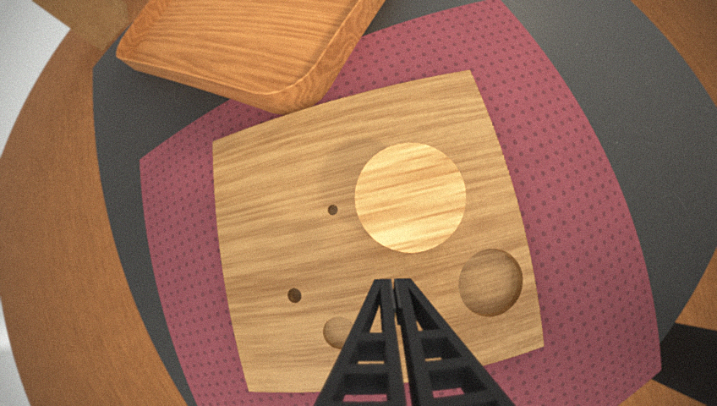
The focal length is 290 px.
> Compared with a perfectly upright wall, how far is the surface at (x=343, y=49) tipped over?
0°.
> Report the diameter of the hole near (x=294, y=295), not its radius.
10 mm.
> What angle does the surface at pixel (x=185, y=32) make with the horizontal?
0°.
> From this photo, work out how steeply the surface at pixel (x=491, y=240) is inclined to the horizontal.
0°.
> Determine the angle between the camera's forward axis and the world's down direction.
14°.
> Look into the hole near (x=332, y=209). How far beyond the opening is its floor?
4 mm.
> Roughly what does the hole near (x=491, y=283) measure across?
41 mm.
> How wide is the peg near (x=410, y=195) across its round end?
49 mm.
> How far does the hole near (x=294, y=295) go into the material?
8 mm.
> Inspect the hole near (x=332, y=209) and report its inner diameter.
6 mm.
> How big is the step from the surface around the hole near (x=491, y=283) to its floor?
9 mm.
